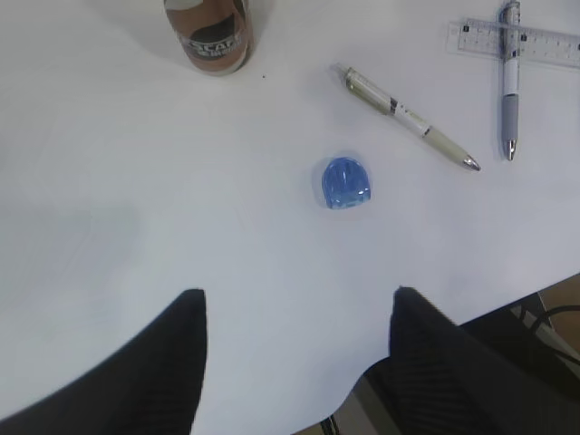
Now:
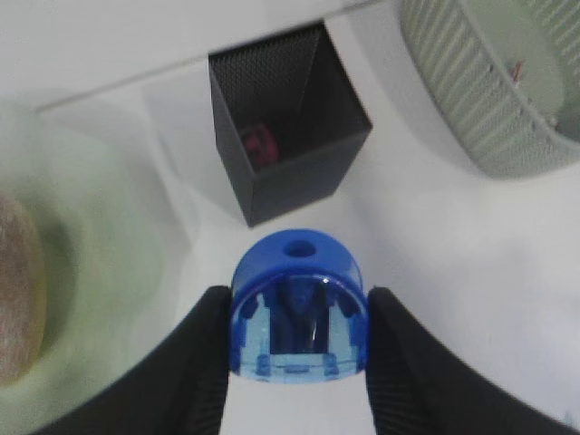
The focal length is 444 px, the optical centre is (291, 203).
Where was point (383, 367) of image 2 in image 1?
on the gripper
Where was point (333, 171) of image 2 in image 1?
out of view
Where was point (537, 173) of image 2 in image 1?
out of view
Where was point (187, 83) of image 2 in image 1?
out of view
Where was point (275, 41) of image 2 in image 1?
out of view
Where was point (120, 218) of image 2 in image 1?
out of view
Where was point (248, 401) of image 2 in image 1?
out of view
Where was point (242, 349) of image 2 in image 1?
moved
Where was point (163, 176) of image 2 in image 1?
out of view
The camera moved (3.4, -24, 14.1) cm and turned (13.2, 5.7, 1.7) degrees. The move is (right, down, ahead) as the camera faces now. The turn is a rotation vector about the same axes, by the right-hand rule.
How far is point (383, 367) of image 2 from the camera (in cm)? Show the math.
Same point in image 1: it moves with the camera, so can't triangulate
Depth ≈ 9.8 cm
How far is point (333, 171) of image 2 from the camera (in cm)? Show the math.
Same point in image 1: out of view, so can't triangulate
Depth ≈ 27.8 cm
